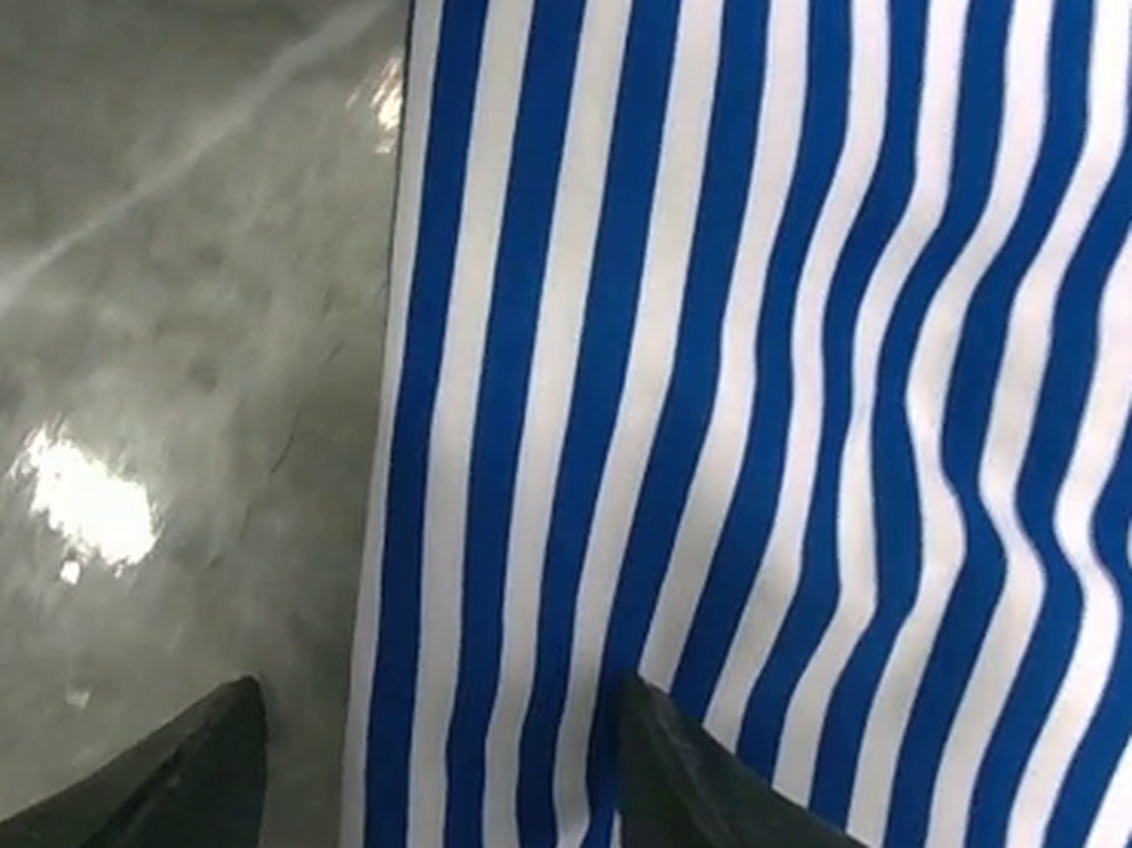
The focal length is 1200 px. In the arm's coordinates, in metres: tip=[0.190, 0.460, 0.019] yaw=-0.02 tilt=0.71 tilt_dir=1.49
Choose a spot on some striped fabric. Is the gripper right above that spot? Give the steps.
Striped fabric: at (913, 327)
Spot straight below the gripper: (435, 707)
Offset right in the image ≈ 0.057 m
Offset up in the image ≈ 0.047 m
Image right, in the arm's axes = (cos(yaw), sin(yaw)) = (cos(-0.02), sin(-0.02)) = (1.000, -0.020)
Image up, in the arm's axes = (-sin(yaw), cos(yaw)) = (0.020, 1.000)
Move = offset right × image right + offset up × image up = 0.057 × (1.000, -0.020) + 0.047 × (0.020, 1.000) = (0.058, 0.046) m
Goal = tip + move = (0.190, 0.460) + (0.058, 0.046) = (0.248, 0.506) m
Length of the move = √(0.058² + 0.046²) = 0.074 m
Lined up (within 0.02 m)? 0.074 ≥ 0.02, so no
